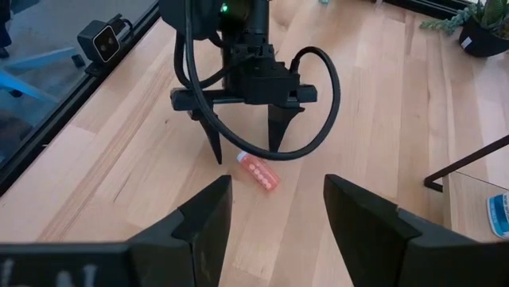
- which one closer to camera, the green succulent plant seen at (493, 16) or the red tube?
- The red tube
